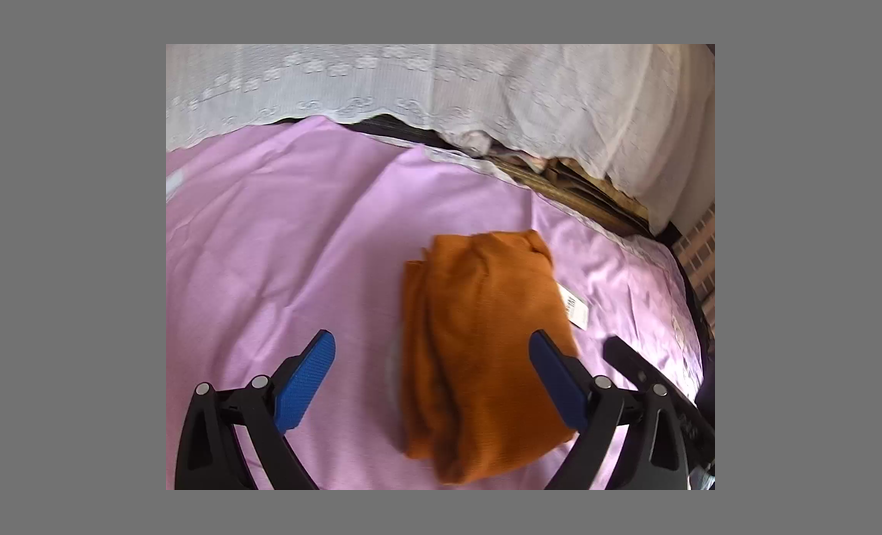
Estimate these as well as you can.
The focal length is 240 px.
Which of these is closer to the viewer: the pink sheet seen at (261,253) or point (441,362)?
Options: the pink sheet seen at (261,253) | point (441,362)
point (441,362)
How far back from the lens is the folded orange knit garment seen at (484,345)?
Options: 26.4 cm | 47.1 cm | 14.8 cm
14.8 cm
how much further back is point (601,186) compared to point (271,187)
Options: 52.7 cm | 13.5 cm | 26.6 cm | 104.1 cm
26.6 cm
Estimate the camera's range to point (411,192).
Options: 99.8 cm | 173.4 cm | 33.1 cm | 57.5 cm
33.1 cm
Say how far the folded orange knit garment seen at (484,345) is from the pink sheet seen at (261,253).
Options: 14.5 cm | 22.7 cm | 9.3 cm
22.7 cm
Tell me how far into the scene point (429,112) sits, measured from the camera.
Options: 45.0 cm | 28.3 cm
45.0 cm
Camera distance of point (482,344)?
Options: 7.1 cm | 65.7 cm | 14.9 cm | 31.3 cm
14.9 cm
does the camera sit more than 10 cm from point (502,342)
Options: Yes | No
Yes
